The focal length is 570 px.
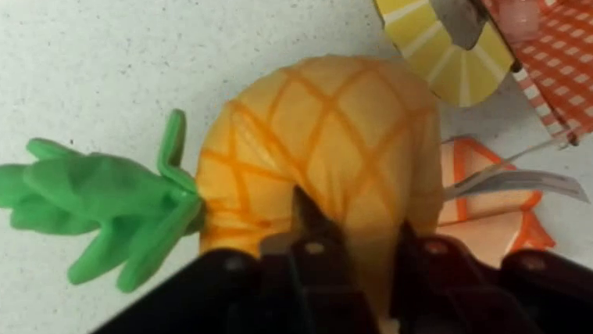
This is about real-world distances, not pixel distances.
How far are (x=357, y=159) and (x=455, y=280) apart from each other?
42 millimetres

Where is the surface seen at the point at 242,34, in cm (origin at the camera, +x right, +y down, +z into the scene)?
(-3.2, -7.9, 33.9)

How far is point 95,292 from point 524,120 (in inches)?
12.04

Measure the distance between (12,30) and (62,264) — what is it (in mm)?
158

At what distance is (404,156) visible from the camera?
0.502 ft

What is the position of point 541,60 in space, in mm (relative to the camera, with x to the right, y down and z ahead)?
(129, -56, 319)

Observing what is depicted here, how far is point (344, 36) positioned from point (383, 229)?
0.734 ft

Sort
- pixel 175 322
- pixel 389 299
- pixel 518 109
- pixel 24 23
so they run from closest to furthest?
pixel 175 322 → pixel 389 299 → pixel 24 23 → pixel 518 109

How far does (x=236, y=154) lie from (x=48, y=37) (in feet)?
0.704

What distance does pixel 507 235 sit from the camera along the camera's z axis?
0.382 meters

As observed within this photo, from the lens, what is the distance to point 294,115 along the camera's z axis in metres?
0.161

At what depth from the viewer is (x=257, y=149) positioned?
16.2cm

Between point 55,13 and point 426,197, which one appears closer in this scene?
point 426,197

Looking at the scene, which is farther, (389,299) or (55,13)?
(55,13)

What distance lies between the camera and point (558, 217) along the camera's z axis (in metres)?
0.412

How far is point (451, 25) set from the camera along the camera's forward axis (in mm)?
249

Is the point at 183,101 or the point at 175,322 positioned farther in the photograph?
the point at 183,101

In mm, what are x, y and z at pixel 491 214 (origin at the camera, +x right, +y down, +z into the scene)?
(125, 31, 389)

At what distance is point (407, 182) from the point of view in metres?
0.151

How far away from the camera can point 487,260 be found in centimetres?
38.4

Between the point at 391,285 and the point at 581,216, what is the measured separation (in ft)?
1.049

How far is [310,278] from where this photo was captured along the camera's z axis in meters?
0.116

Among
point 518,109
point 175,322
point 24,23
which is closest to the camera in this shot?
point 175,322
